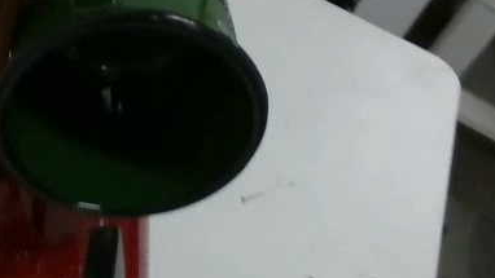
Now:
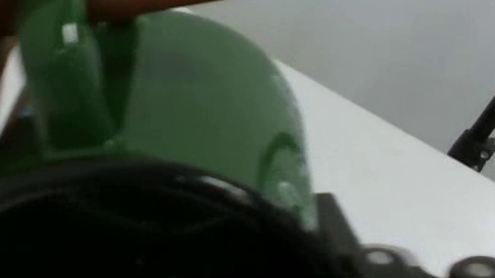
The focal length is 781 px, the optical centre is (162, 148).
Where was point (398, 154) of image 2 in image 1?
[284, 2]
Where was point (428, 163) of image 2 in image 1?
[309, 7]
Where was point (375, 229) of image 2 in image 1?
[268, 65]
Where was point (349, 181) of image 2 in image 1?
[245, 28]
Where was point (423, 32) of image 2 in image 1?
out of view
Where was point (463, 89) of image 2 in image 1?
out of view
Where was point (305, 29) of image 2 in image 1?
out of view
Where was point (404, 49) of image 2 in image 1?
out of view
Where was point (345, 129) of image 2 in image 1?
out of view
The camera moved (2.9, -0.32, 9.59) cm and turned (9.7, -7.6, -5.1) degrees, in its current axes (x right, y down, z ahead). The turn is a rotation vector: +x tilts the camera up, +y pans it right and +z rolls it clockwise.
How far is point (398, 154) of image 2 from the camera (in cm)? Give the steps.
Same point in image 1: (284, 2)
Lens distortion: small
Without the rotation = (284, 2) rotated by (-9.7, 7.6, 5.1) degrees = (397, 150)
Disparity in y = 150 − 154 = -4 px, too small to triangulate
Estimated depth ≈ 57.5 cm
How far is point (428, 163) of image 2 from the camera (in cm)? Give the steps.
Same point in image 1: (309, 7)
Lens distortion: small
Without the rotation = (309, 7) rotated by (-9.7, 7.6, 5.1) degrees = (423, 157)
Disparity in y = 157 − 163 = -6 px, too small to triangulate
Estimated depth ≈ 57.7 cm
